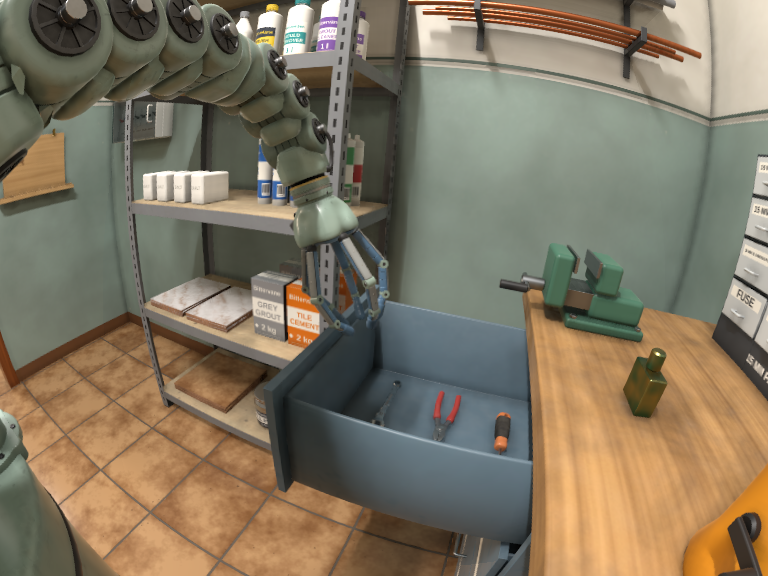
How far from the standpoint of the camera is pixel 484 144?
1.074 m

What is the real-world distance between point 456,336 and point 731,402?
598mm

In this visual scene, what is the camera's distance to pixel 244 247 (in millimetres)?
1510

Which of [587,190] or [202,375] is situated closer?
[587,190]

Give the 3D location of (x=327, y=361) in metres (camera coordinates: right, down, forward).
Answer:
(-0.098, 0.128, 0.609)

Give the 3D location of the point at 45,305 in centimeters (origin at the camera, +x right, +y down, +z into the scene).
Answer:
(-193.4, 10.0, 139.7)

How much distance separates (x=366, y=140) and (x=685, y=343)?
1.129 m

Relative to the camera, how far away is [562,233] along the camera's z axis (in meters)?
1.083

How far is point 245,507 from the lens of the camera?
1.022 meters

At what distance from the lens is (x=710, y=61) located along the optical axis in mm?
685

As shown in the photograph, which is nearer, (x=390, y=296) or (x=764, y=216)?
(x=764, y=216)

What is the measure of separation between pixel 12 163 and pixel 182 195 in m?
1.078

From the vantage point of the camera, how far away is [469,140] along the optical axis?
1084 mm

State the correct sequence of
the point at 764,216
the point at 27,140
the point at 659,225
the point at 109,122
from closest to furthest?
the point at 27,140 → the point at 764,216 → the point at 659,225 → the point at 109,122

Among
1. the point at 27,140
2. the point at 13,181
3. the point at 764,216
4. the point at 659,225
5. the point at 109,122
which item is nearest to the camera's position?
the point at 27,140

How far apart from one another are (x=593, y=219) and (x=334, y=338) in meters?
0.931

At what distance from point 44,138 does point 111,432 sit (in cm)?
154.7

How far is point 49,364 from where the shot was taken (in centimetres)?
143.9

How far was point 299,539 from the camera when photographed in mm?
942

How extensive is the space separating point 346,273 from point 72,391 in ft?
5.962

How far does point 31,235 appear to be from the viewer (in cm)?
124.7

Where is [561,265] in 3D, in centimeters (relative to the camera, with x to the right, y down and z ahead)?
(29.6, -3.7, 54.6)

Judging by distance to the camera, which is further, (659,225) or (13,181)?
(13,181)
